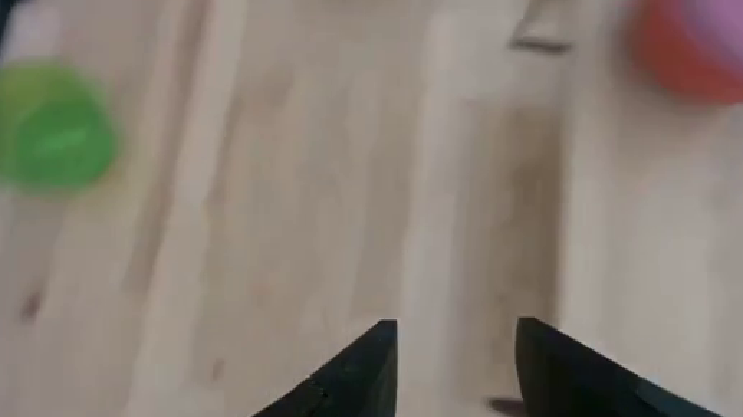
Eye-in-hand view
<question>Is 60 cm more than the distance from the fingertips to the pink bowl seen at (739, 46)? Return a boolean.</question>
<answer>true</answer>
